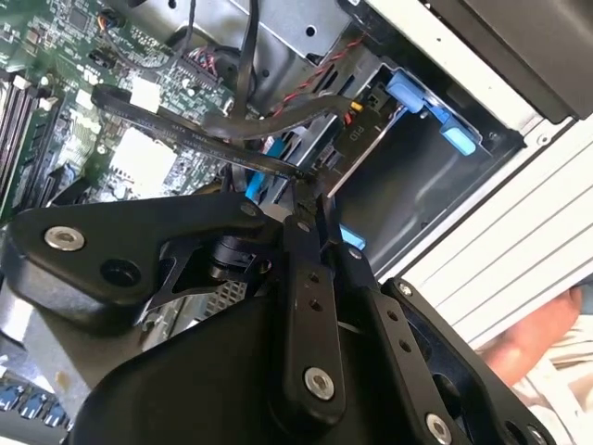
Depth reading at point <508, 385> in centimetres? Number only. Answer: 55.8
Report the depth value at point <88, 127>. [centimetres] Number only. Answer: 30.3
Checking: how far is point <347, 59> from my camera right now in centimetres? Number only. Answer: 20.7
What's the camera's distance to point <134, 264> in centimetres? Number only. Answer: 7.1
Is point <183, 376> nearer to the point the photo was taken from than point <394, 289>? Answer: Yes.
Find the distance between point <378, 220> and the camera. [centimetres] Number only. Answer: 22.9
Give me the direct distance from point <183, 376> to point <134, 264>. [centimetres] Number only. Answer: 2.4
